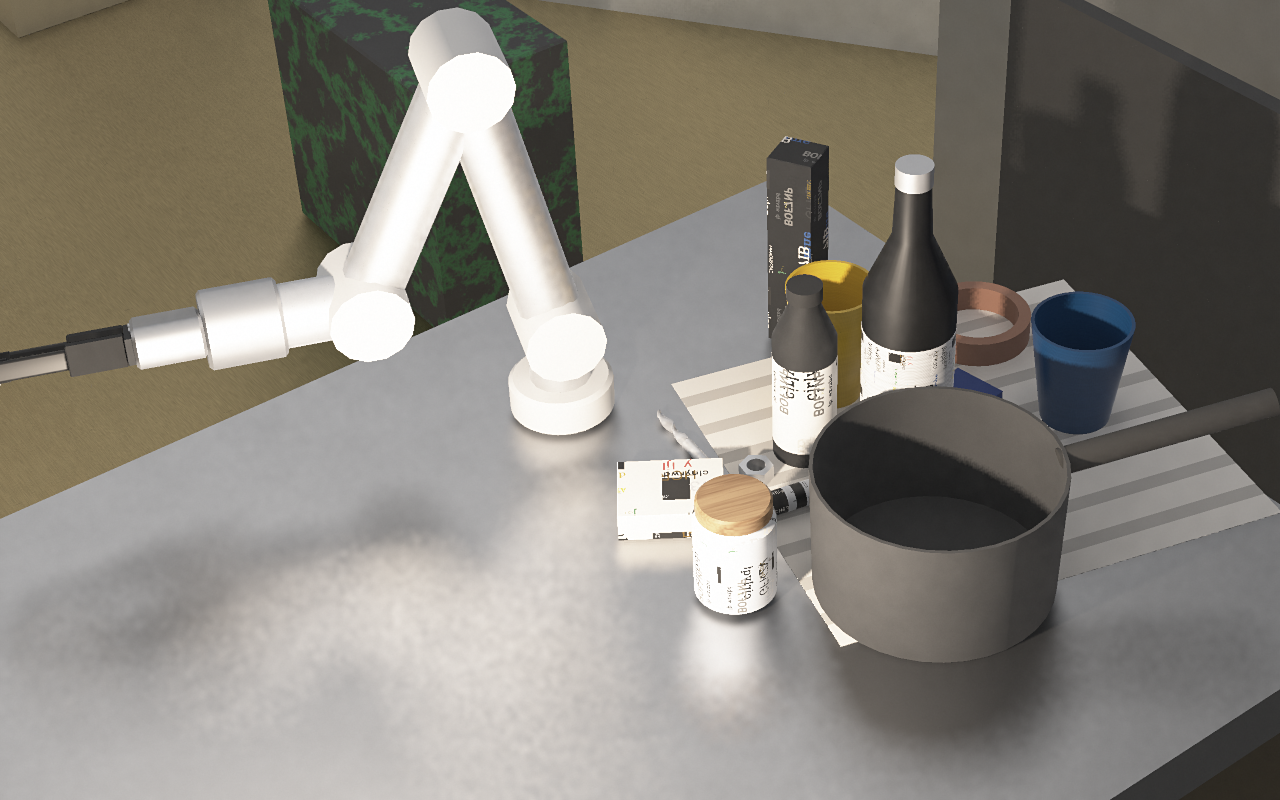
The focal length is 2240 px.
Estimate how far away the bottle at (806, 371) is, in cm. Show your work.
Actual size ≈ 5.3 cm
Edge pixels: (772, 371), (836, 371)
Size in pixels = 836 - 772 = 64 px
Distance = focal length · actual size / size in pixels = 2240 · 5.3 / 64 = 185.5 cm
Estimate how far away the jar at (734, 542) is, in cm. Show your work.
Actual size ≈ 11.1 cm
Edge pixels: (734, 474), (734, 614)
Size in pixels = 614 - 474 = 140 px
Distance = focal length · actual size / size in pixels = 2240 · 11.1 / 140 = 177.6 cm
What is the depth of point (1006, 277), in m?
2.57
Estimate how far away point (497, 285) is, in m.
3.65
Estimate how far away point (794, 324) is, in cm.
182.7
